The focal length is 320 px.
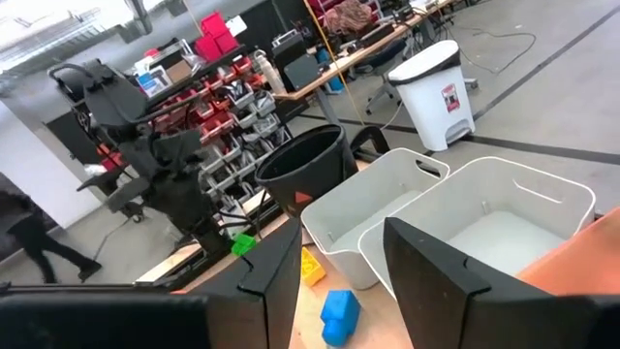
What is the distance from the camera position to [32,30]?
3491 millimetres

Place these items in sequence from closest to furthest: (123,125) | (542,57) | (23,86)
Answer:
(123,125), (542,57), (23,86)

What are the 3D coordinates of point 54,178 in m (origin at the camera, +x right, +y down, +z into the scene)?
(-3.522, 0.032, 4.237)

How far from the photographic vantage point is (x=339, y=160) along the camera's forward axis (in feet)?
1.665

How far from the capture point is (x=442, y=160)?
82.13 inches

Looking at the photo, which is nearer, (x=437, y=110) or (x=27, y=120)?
(x=437, y=110)

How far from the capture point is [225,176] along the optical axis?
7.441ft

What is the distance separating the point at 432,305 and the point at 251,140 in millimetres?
2316

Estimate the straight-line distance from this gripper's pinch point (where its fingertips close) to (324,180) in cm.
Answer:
39.2

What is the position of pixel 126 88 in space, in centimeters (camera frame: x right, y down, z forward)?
(-24.7, -11.7, 41.4)

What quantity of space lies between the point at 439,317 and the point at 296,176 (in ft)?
1.392

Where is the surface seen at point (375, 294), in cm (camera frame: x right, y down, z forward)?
(8.1, 14.9, 39.3)

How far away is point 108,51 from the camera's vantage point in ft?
13.680

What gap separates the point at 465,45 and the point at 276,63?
272.5 cm

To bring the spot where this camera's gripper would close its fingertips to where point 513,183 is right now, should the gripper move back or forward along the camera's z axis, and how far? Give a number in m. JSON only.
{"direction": "forward", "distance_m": 0.247}

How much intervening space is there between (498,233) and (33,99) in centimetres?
536.7

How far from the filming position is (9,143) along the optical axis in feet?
13.021

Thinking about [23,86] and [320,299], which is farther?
[23,86]

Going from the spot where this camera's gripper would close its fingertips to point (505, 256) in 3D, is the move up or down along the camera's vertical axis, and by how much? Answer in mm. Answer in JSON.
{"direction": "down", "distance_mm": 70}

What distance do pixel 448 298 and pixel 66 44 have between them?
5269 mm

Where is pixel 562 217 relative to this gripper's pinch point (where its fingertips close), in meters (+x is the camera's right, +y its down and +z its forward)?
(0.240, 0.022, 0.198)

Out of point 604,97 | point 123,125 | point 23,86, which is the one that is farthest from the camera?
point 23,86

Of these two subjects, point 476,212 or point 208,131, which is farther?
point 208,131

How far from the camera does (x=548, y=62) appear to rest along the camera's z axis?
2432mm

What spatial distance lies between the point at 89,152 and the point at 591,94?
4896 mm

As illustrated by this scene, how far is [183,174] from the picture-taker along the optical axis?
49.3 cm

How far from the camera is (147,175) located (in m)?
0.446
